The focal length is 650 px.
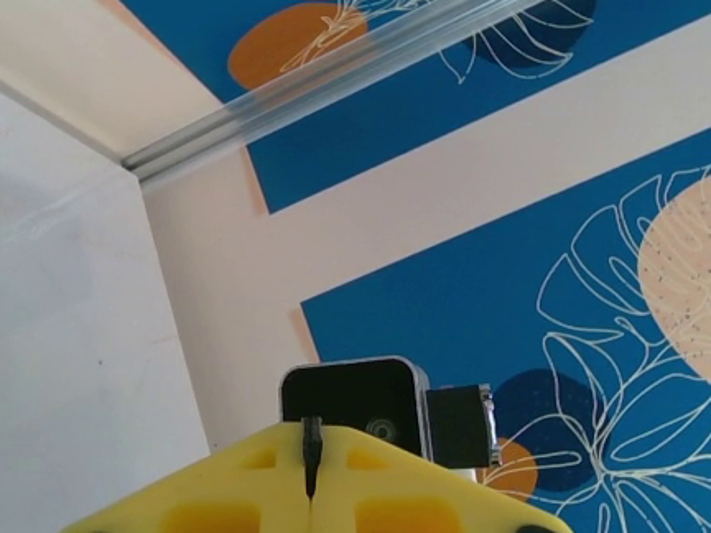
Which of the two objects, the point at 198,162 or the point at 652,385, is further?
the point at 198,162

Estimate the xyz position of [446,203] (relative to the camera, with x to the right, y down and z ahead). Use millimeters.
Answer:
(97, -69, 704)

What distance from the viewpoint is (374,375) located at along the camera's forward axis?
7.59 inches

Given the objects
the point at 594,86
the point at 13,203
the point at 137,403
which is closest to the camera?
the point at 13,203

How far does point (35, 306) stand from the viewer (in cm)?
47.5

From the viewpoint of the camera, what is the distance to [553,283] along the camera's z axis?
66.1cm

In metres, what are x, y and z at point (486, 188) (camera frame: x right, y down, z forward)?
(0.138, -0.084, 0.698)

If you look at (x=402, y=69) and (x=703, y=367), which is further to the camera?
(x=402, y=69)

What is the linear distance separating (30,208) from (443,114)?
0.44 meters

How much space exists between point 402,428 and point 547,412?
489 millimetres

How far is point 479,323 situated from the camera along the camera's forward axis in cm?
67.0

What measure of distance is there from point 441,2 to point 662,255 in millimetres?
353

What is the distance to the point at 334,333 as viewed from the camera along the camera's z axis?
2.305 ft

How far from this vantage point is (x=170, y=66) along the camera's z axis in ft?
2.13

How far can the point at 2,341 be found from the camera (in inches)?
16.79

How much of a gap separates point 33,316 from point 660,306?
551 mm

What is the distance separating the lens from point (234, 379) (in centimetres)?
71.6
